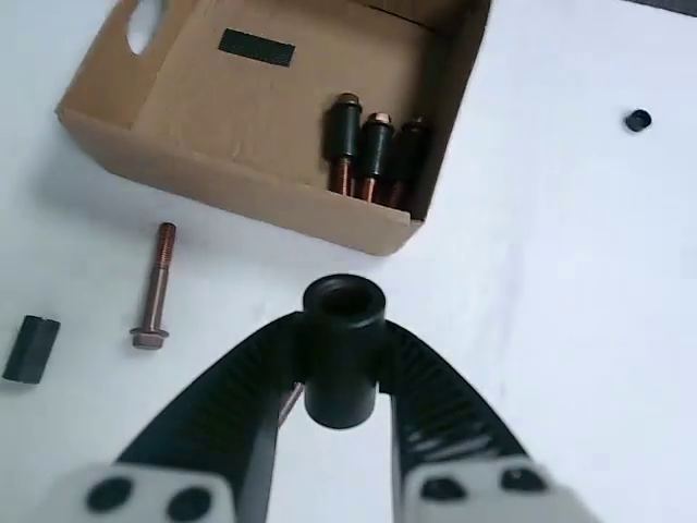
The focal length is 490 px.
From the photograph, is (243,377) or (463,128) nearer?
(243,377)

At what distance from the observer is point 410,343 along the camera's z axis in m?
0.124

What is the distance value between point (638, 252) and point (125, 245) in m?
0.320

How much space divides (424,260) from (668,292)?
0.519ft

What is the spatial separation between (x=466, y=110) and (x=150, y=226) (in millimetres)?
219

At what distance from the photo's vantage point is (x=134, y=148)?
0.807 ft

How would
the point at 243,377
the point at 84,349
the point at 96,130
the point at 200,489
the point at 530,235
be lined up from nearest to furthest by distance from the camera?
1. the point at 200,489
2. the point at 243,377
3. the point at 96,130
4. the point at 84,349
5. the point at 530,235

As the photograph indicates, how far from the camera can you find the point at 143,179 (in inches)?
11.47

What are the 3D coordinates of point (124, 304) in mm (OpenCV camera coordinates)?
(-132, 24, 280)

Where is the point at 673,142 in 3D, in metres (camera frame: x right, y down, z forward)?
(0.222, -0.084, 0.346)

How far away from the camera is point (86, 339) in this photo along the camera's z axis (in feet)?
0.894

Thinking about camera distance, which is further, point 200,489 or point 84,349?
point 84,349

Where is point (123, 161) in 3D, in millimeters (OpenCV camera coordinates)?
(-129, -55, 270)

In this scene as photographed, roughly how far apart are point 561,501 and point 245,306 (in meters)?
0.233

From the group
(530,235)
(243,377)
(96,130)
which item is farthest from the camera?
(530,235)

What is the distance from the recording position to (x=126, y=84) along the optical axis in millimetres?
288

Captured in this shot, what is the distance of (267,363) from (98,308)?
0.207 metres

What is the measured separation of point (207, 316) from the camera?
28.2 centimetres

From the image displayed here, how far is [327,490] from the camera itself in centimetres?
26.3

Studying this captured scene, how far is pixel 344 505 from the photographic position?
0.859 ft

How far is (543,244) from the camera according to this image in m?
0.315

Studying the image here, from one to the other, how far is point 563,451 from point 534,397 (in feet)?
0.108
